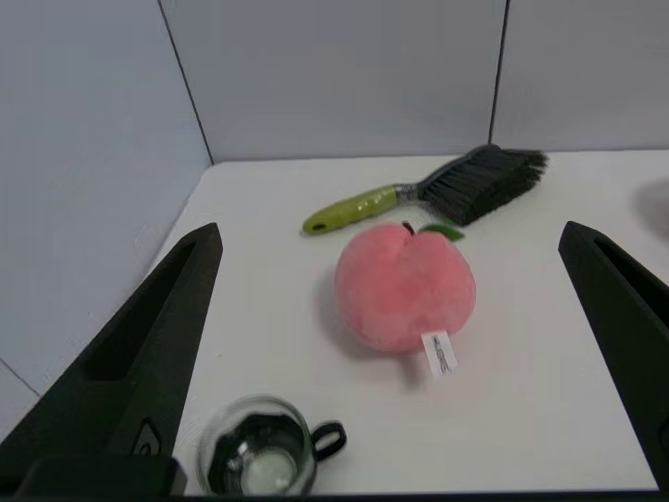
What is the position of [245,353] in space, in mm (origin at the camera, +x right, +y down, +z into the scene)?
(-79, 93, 410)

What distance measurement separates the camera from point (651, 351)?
0.079 meters

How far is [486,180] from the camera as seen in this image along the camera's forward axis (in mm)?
496

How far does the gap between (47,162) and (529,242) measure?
45.5 cm

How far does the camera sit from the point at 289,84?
0.581 metres

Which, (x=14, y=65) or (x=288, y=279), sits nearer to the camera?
(x=14, y=65)

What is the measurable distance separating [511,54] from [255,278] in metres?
0.396

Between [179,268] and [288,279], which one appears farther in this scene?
[288,279]

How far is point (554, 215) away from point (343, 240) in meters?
0.243

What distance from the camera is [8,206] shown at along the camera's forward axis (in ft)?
1.112

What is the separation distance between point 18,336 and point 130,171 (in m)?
0.201

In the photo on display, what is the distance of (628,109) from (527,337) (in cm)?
37.0

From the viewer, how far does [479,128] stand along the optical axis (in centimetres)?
59.5

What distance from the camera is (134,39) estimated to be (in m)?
0.487

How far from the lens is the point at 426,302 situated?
1.117 feet

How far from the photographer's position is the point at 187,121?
0.602m

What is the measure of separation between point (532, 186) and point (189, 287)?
521mm

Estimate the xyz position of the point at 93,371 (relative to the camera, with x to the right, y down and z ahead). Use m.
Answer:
(-0.041, 0.020, 0.078)

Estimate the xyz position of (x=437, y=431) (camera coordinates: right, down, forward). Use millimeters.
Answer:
(79, 137, 334)

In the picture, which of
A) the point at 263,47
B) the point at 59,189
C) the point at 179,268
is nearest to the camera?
the point at 179,268

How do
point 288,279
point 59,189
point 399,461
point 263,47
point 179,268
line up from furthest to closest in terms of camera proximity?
1. point 263,47
2. point 288,279
3. point 59,189
4. point 399,461
5. point 179,268

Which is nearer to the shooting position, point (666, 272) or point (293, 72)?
point (666, 272)

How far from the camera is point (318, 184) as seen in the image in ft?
1.966
